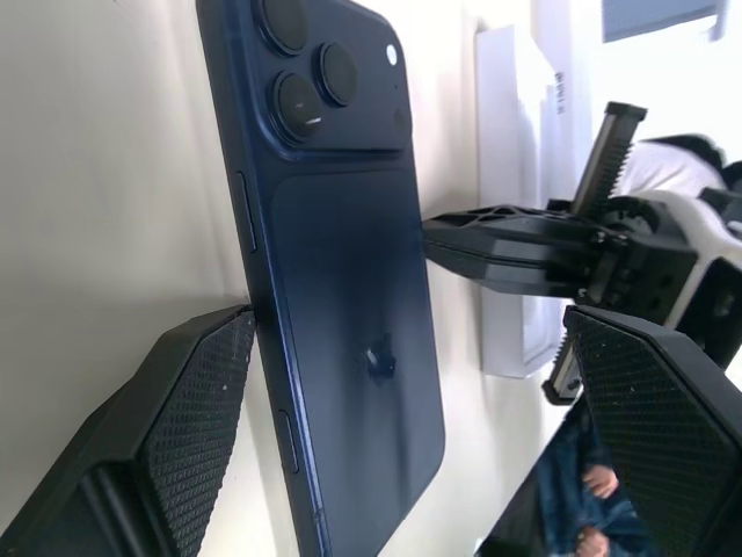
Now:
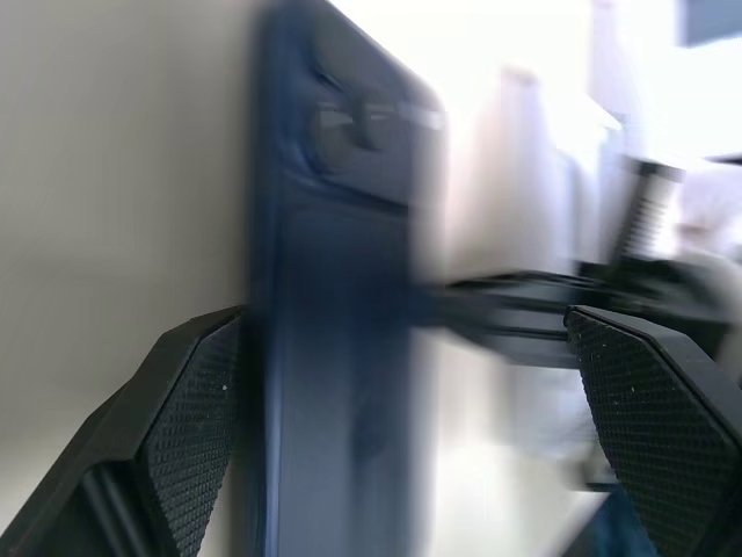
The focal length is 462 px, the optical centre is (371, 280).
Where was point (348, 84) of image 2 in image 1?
moved
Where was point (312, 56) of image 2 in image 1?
moved
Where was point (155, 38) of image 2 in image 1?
out of view
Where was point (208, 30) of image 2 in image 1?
out of view
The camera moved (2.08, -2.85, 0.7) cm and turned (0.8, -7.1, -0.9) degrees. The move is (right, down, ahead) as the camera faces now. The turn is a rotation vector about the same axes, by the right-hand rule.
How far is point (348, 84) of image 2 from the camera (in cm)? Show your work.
Match in image 1: it moved, so can't triangulate
Depth ≈ 11.0 cm
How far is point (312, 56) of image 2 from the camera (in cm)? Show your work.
Match in image 1: it moved, so can't triangulate
Depth ≈ 10.1 cm
